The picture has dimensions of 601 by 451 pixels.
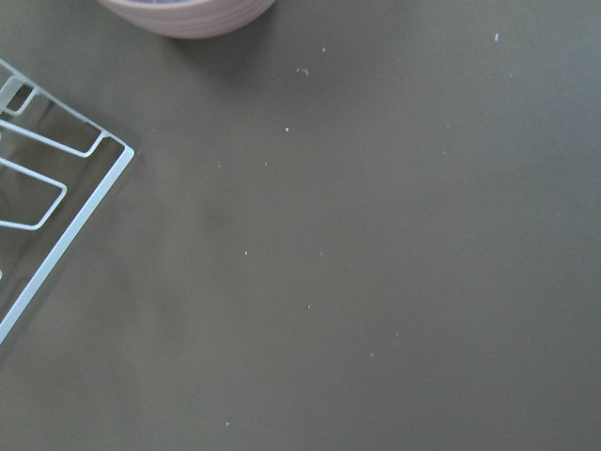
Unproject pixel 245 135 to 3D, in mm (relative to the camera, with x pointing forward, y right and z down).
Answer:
(368, -47, -78)

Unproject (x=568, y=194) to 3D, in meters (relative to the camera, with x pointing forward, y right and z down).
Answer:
(0.345, 0.212, -0.026)

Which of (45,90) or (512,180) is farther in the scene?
(45,90)

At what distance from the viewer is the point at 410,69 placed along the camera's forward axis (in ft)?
1.213

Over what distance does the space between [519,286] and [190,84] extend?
317mm

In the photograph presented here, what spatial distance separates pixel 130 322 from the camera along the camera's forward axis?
0.346 metres

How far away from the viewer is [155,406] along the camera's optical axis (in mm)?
334

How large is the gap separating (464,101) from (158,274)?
28.8 cm

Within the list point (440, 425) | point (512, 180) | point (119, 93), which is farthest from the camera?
point (119, 93)

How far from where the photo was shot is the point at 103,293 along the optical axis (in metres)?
0.351

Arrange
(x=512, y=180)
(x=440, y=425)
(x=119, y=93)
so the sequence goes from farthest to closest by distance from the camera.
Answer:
(x=119, y=93) > (x=512, y=180) > (x=440, y=425)

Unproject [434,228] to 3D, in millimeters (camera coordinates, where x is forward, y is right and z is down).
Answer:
(346, 106, 1)

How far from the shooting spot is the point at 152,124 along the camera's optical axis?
374 mm

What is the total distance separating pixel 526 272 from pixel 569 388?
0.089 meters

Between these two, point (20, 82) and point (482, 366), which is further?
point (20, 82)

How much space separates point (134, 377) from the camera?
0.339m

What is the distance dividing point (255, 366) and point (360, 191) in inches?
6.32

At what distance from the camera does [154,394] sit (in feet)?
1.102

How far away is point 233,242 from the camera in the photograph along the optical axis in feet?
1.157

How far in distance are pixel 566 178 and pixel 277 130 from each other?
236 mm

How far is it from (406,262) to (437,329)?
0.055m

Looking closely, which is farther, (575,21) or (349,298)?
(575,21)

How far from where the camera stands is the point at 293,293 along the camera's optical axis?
1.126 feet
